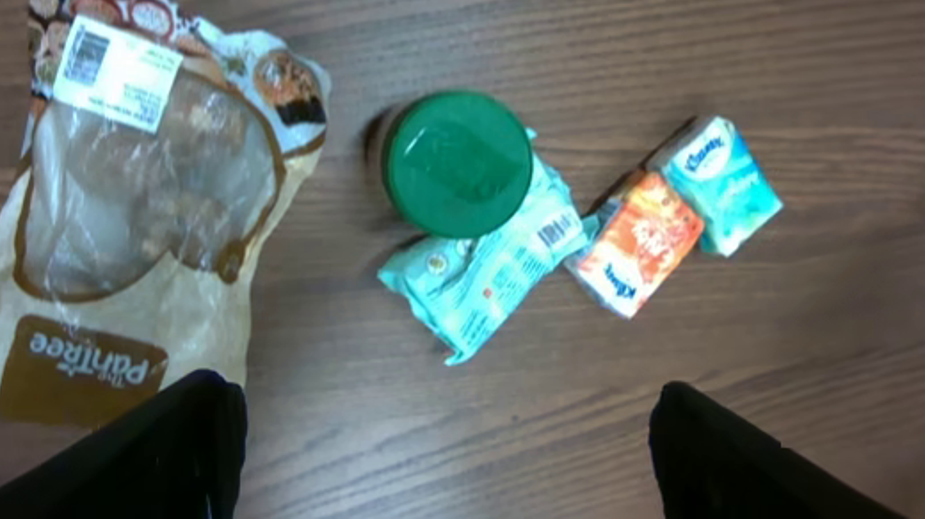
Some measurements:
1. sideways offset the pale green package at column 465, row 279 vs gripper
Right: 1.3 centimetres.
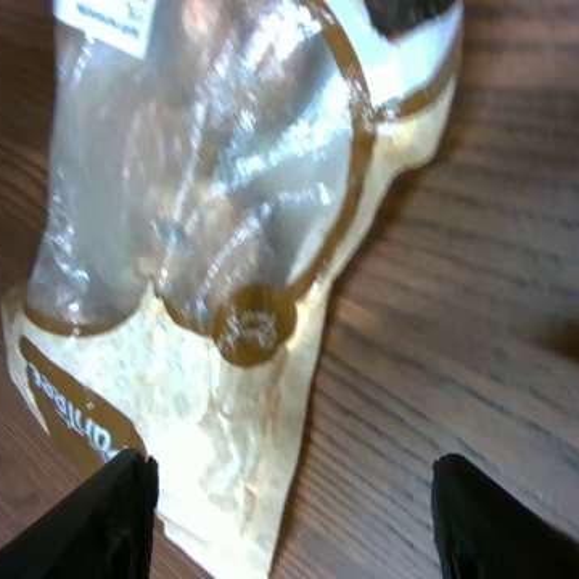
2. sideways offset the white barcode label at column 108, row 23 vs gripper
Left: 5.3 centimetres.
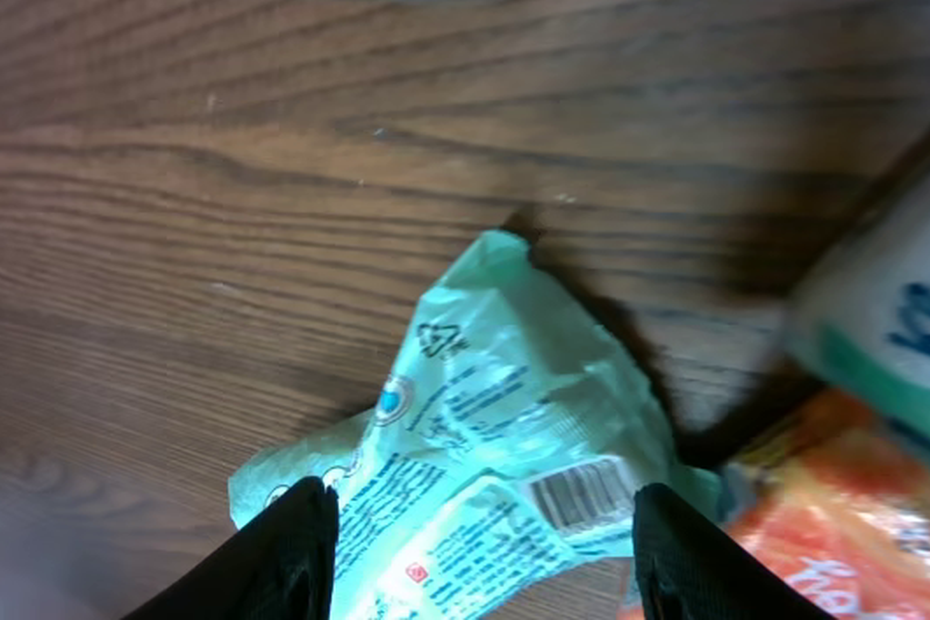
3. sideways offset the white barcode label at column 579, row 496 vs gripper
Right: 1.7 centimetres.
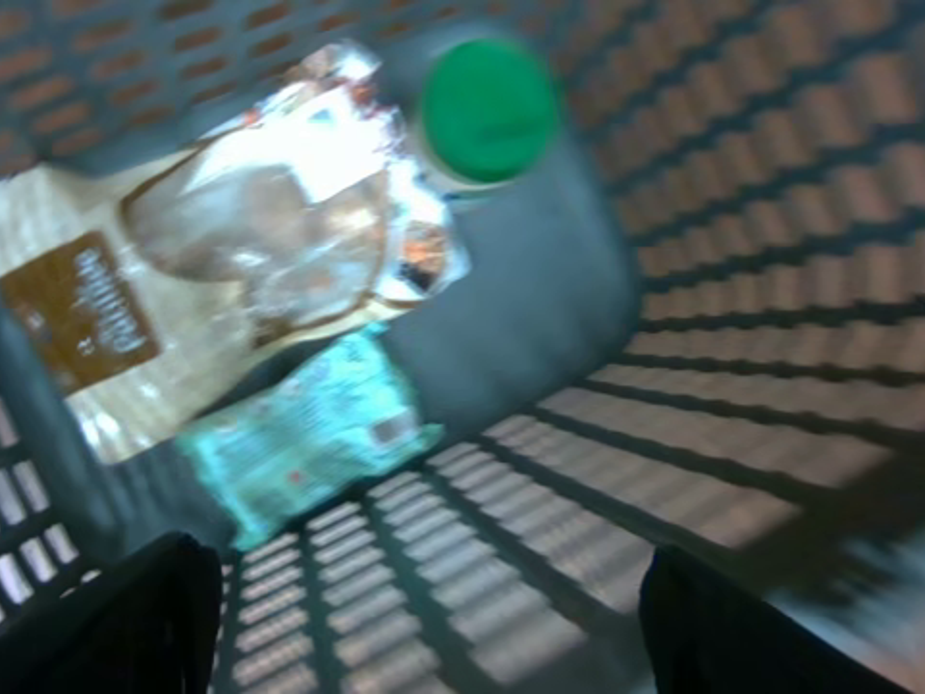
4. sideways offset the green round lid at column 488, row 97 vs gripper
Right: 3.2 centimetres.
